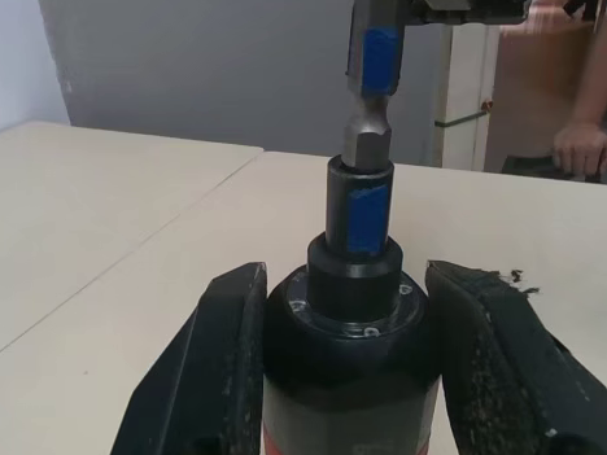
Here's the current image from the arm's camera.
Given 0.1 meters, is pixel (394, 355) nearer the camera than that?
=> Yep.
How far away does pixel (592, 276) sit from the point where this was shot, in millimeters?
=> ~338 millimeters.
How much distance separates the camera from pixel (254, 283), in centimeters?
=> ~8.3 centimeters.
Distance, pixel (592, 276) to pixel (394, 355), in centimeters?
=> ~31.4 centimeters.
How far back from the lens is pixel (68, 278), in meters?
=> ~0.374 meters.
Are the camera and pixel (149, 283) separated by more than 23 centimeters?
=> Yep.
